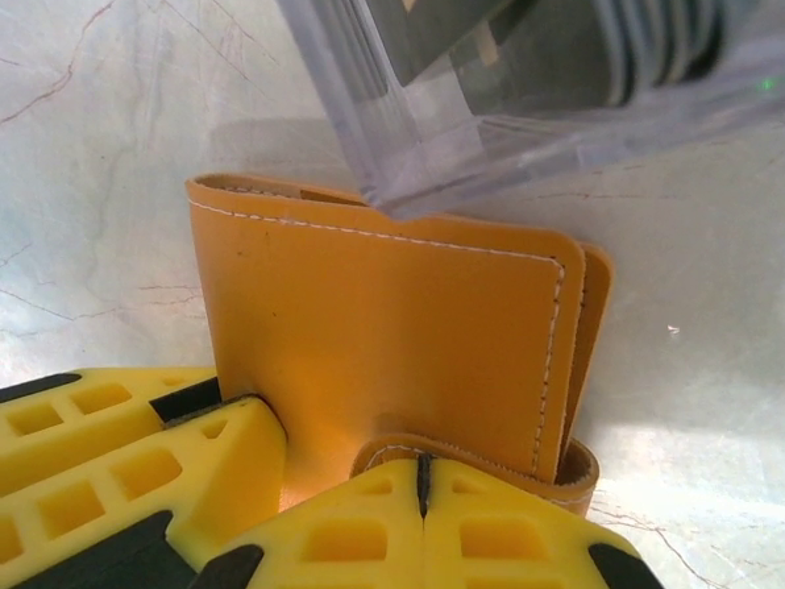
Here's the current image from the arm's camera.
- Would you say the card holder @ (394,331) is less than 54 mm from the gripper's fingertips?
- Yes
